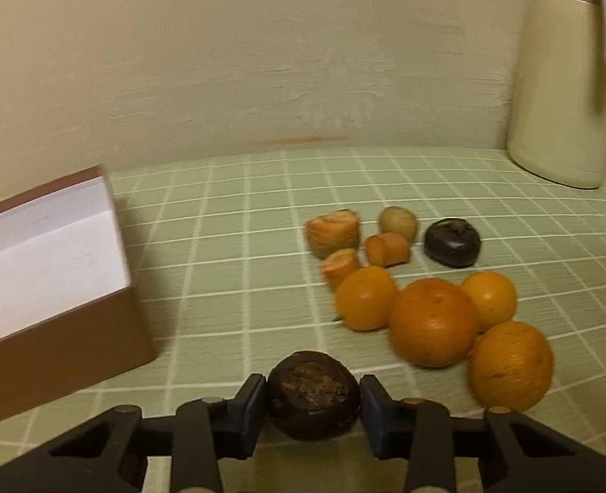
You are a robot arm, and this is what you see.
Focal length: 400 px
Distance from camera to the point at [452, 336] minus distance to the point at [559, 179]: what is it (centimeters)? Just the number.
-21.7
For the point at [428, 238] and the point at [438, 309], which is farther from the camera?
point at [428, 238]
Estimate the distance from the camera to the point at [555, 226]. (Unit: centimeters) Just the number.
29.7
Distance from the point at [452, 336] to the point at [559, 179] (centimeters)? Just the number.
33.2
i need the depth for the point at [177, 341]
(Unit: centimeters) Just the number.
19.9
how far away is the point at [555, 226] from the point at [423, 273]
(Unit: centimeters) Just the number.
15.6
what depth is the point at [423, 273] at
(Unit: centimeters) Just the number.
24.4
